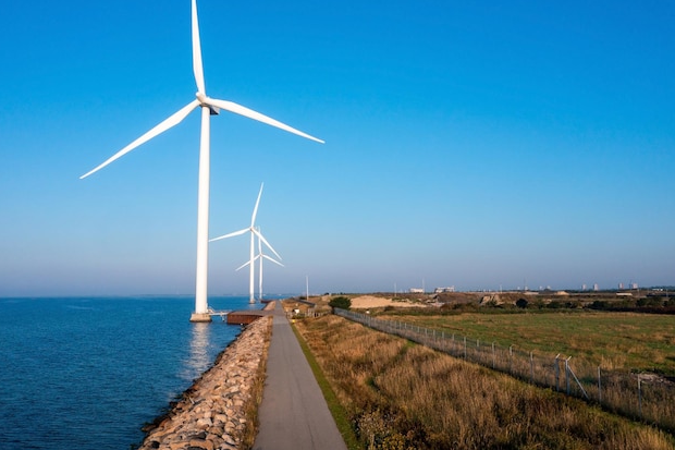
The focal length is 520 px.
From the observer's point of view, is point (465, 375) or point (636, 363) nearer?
point (465, 375)

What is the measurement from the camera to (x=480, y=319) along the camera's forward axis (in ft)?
218

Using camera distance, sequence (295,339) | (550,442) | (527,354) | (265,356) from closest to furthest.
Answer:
(550,442) < (527,354) < (265,356) < (295,339)

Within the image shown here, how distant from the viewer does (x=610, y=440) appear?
11928mm

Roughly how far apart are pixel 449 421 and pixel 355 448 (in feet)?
10.7

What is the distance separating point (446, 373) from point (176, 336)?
142 feet

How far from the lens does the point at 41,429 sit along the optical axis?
64.0ft

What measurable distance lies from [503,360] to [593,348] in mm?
14511

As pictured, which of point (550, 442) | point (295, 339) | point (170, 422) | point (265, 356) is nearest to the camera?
point (550, 442)

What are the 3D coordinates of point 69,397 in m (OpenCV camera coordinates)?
(-12.94, 8.30, 25.26)

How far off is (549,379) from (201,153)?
4865 centimetres

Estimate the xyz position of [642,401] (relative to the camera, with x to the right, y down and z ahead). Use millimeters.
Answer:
(8422, 4869, 14452)

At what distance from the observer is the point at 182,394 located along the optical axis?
82.1ft

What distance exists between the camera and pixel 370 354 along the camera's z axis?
28670 mm

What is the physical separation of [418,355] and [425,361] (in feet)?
5.99

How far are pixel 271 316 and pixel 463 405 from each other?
5705cm

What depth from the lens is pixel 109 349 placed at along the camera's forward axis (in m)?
45.7

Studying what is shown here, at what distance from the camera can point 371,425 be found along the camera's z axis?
13803 millimetres

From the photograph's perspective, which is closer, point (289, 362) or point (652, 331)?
point (289, 362)

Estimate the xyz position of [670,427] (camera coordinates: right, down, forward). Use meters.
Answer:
(8.20, 5.00, 12.92)

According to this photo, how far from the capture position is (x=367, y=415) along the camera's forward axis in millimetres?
15037

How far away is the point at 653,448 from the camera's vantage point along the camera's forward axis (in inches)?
427

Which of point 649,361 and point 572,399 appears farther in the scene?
point 649,361
